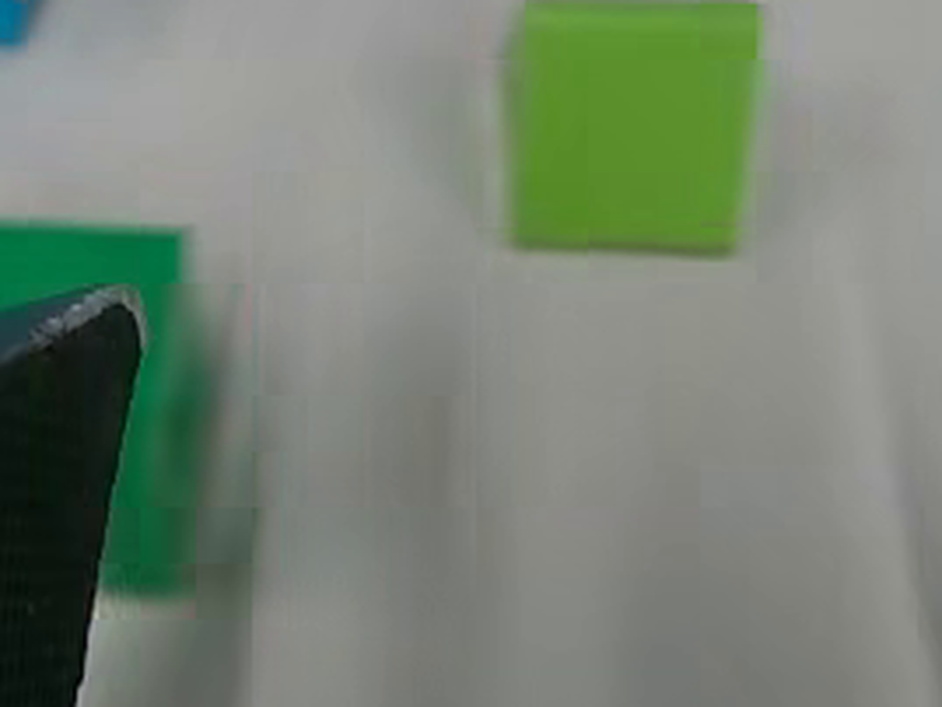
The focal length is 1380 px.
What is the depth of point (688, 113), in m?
0.174
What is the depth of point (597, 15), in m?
0.166
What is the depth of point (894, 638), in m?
0.158
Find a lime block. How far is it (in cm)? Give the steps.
Position in the image: (635, 120)
Edge pixels: (504, 120), (756, 130)
Size in pixels = √((756 − 504)² + (130 − 120)²) = 252 px
True size ≈ 3.2 cm
Depth = focal length × true size / size in pixels = 1380 × 3.2 / 252 = 17.5 cm
